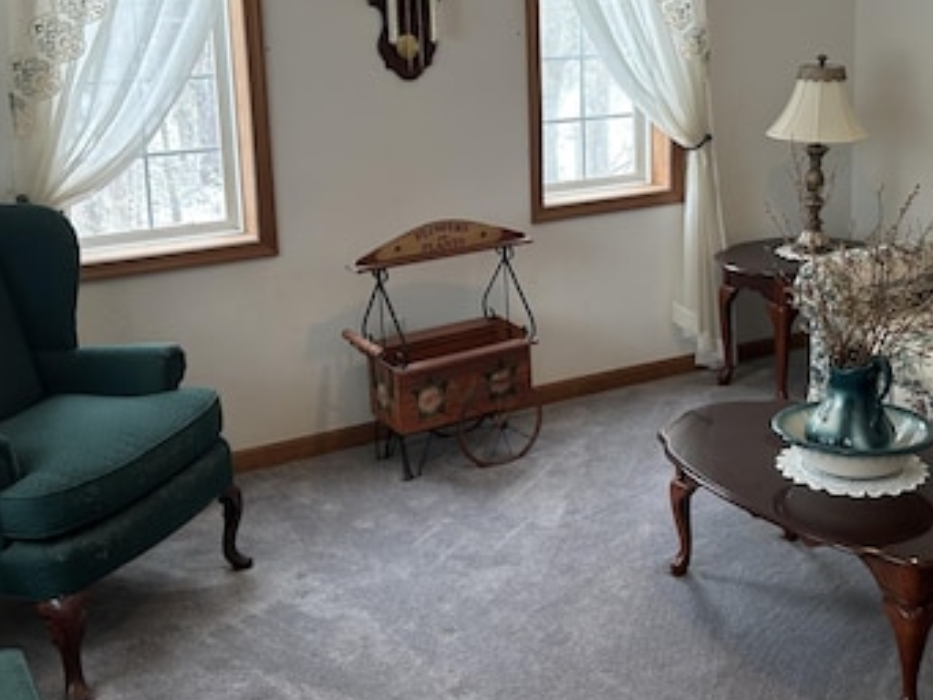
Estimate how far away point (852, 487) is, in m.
2.97
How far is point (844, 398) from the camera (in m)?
2.97
